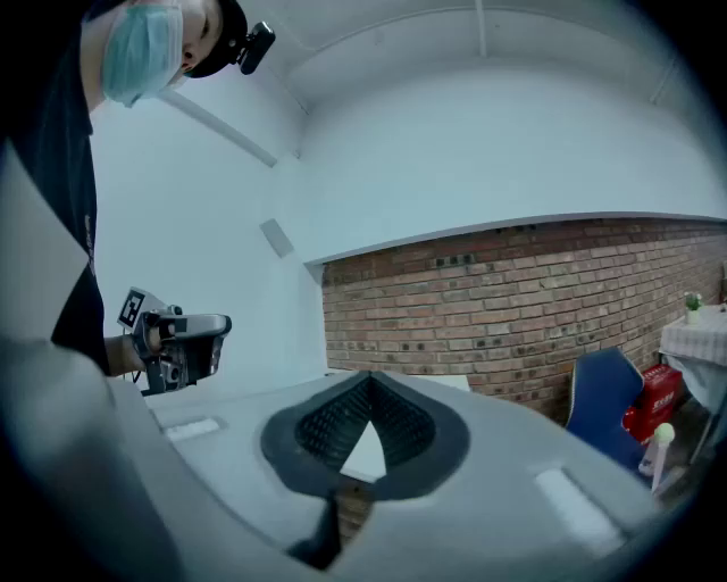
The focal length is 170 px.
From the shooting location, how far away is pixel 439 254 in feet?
2.746

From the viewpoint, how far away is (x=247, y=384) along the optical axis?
2.144 feet

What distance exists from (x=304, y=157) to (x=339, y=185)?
0.567m

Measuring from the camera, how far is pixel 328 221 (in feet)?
3.132

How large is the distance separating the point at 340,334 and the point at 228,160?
128.6 cm

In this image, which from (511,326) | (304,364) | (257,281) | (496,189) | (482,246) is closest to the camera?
(496,189)

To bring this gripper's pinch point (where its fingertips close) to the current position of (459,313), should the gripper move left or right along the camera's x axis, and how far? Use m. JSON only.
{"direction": "right", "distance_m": 0.459}

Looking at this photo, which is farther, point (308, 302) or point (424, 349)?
point (308, 302)

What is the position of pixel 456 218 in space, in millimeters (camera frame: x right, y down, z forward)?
(394, -301, 674)

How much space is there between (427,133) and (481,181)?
44.2 centimetres

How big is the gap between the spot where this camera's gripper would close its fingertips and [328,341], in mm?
1023

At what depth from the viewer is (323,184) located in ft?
3.319

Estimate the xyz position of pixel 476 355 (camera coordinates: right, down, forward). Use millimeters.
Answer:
(528, 322, 709)

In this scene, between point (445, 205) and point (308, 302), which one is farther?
point (308, 302)

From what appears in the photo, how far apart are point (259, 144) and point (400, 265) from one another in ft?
4.125

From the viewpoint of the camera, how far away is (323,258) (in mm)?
968

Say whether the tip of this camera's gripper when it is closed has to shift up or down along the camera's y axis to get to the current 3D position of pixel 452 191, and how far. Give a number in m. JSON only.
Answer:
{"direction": "up", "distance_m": 0.496}

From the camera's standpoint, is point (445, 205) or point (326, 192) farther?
point (326, 192)

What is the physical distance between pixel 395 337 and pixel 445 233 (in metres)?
0.573

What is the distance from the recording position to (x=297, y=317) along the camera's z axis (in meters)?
0.946

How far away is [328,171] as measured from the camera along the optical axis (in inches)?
39.78

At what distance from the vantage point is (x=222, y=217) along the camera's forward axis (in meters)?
0.708

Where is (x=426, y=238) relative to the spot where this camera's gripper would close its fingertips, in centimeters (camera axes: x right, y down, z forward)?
(29.4, -28.8, 66.7)

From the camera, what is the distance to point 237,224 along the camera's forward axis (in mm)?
779

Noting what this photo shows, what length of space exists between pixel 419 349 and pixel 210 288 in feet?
3.429

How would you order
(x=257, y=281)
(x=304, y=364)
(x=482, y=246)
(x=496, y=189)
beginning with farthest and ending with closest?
(x=304, y=364) > (x=257, y=281) > (x=482, y=246) > (x=496, y=189)

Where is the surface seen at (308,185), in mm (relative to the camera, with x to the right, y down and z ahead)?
(-399, -710, 1069)
